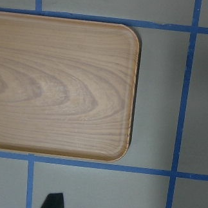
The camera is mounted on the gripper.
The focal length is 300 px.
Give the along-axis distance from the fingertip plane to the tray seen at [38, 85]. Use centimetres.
Around 32.8 centimetres to go.
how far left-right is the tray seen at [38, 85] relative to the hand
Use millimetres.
For the tray seen at [38, 85]: 160 millimetres left.
